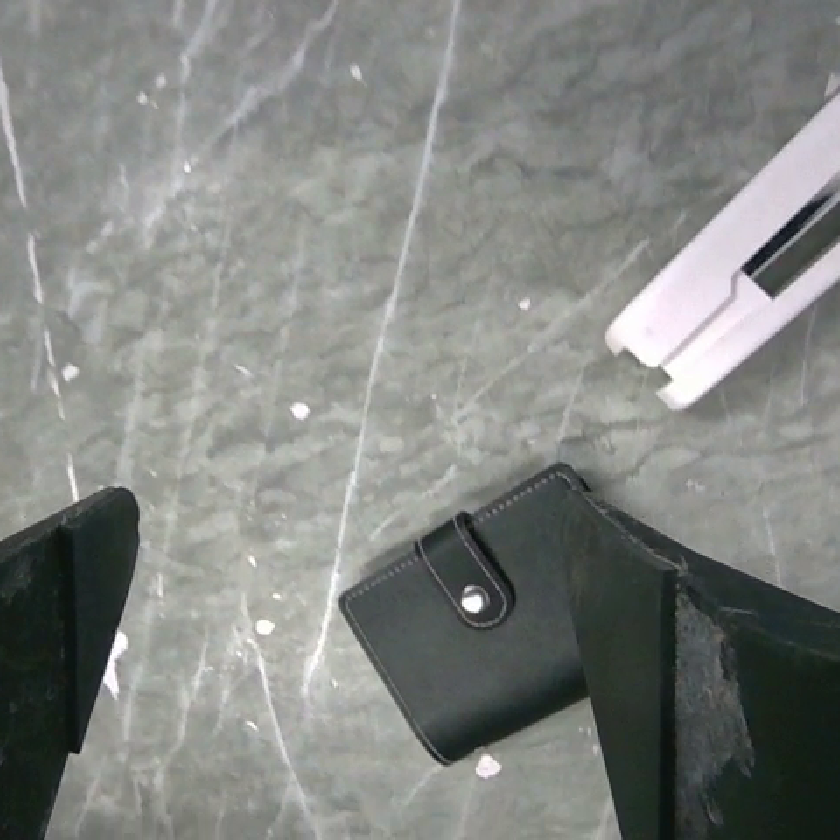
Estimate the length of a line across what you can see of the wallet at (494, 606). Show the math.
True span ≈ 7.9 cm
Edge pixels: (450, 521), (550, 713)
Apparent span = √((550 - 450)² + (713 - 521)²) = 216 px
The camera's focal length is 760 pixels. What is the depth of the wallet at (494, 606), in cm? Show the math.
Depth = focal length × true span / apparent span = 760 × 7.9 / 216 = 27.8 cm
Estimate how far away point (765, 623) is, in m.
0.079
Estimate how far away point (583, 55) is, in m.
0.261
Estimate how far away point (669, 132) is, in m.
0.256
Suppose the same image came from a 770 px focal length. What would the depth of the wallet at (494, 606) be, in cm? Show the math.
Depth = focal length × true span / apparent span = 770 × 7.9 / 216 = 28.2 cm
